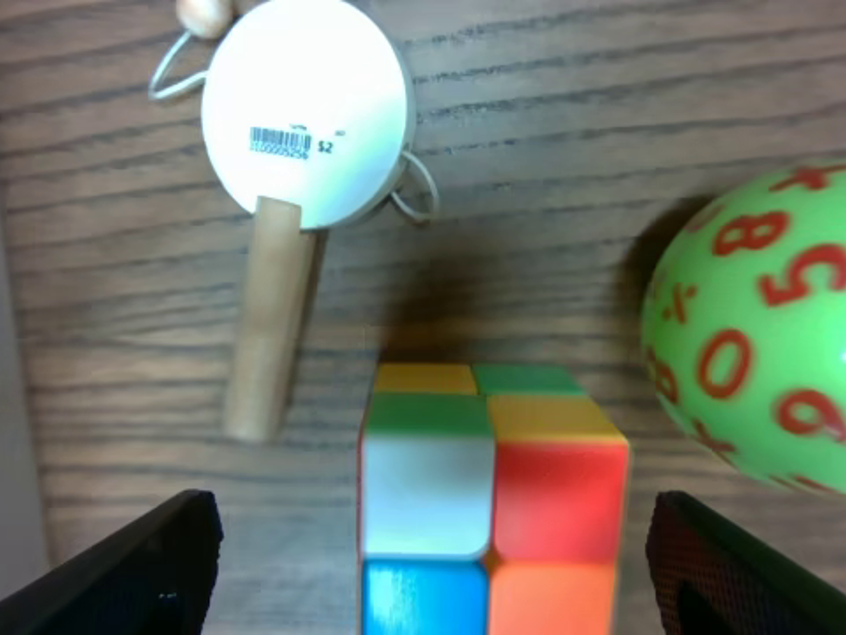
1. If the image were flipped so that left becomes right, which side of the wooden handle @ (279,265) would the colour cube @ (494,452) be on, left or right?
left
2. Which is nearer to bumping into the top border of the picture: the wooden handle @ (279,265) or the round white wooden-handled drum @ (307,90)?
the round white wooden-handled drum
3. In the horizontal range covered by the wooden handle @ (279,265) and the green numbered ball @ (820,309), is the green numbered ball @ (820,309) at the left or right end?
right
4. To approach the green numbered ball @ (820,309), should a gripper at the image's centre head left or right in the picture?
right
